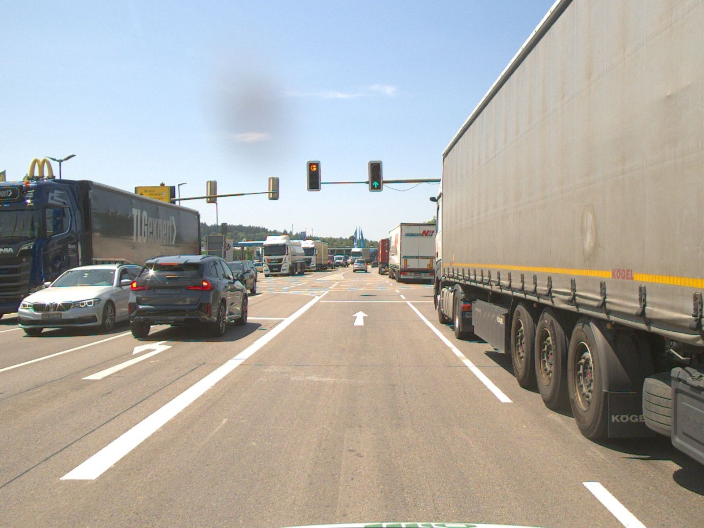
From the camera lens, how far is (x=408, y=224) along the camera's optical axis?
47.7 metres

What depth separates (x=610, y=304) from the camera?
550 cm

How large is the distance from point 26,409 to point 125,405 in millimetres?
977

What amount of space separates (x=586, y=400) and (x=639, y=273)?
2033 millimetres

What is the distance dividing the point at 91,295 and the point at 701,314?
14.7 metres

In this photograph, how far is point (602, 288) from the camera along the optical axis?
5.74 m

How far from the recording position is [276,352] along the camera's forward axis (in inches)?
484

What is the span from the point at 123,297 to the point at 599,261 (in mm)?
10736

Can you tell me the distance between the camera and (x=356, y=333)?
1562 cm

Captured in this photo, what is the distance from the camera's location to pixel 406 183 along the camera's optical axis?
33.3m

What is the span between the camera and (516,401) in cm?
791

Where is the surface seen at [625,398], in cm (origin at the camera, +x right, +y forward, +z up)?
(209, 536, -98)

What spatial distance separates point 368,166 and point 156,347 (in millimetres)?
21429

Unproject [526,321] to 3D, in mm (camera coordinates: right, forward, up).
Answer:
(2137, 8649, -672)

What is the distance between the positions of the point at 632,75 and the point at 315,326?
12.8 meters

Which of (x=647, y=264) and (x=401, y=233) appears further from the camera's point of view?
(x=401, y=233)

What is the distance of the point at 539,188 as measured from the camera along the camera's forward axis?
303 inches

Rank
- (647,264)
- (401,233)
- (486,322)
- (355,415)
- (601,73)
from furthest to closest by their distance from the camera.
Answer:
(401,233), (486,322), (355,415), (601,73), (647,264)

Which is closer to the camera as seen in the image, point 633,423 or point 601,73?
point 633,423

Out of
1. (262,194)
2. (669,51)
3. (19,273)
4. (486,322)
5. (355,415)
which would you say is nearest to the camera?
(669,51)

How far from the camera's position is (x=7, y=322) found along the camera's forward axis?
21.0m

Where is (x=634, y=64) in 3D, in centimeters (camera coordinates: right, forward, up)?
(201, 497, 136)

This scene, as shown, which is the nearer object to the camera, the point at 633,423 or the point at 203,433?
the point at 633,423
